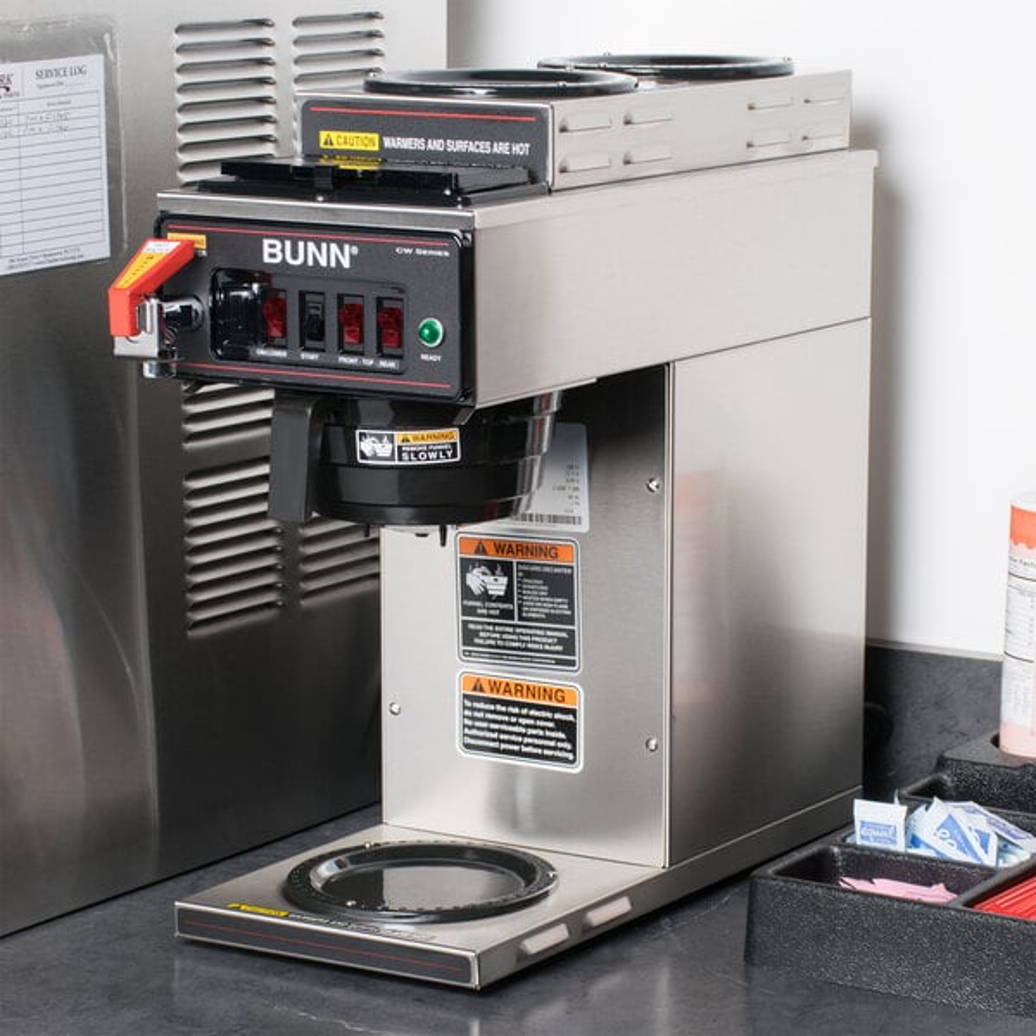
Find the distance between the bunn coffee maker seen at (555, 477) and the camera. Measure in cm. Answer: 187.9 centimeters
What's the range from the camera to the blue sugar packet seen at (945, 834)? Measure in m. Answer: 1.854 meters
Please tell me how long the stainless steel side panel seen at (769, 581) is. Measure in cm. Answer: 29.0 centimeters
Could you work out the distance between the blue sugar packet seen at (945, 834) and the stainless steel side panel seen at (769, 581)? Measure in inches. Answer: 7.5 inches
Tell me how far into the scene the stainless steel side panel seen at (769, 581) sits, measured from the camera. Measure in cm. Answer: 194.3 centimeters
